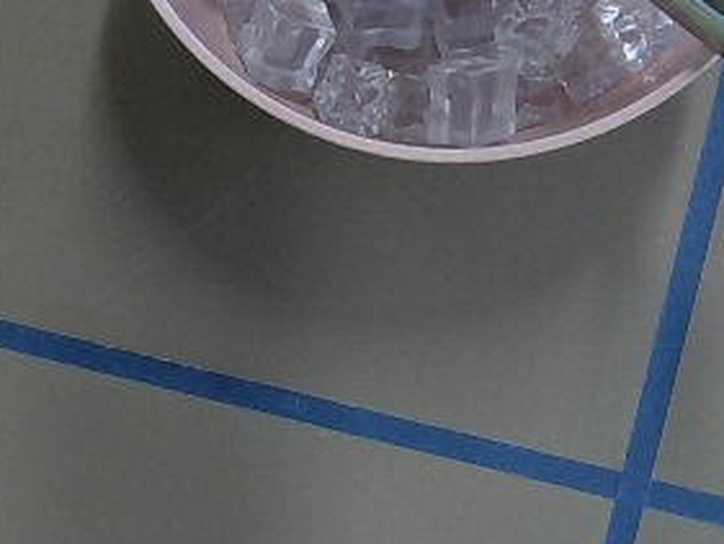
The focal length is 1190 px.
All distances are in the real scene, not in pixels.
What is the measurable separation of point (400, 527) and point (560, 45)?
17.0cm

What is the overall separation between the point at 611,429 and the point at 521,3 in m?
0.149

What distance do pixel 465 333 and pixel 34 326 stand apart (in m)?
0.153

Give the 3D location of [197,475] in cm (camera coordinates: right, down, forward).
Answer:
(-5.8, 7.2, 41.5)

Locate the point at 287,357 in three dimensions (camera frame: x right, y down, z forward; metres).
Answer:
(-0.026, 0.030, 0.418)

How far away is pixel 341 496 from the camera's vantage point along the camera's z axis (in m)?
0.415

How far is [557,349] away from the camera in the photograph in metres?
0.420

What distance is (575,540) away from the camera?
41.4 centimetres

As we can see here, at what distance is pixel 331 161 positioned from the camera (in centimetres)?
42.4

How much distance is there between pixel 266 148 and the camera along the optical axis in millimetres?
425

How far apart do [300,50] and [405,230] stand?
82 mm

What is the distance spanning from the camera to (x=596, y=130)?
0.328 meters

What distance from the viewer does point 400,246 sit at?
1.385ft

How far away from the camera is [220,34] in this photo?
365 millimetres

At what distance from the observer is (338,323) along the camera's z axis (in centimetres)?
42.0

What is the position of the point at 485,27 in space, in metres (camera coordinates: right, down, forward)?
(0.037, -0.074, 0.370)

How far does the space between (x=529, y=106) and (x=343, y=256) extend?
95 mm

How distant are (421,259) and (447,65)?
0.258 feet
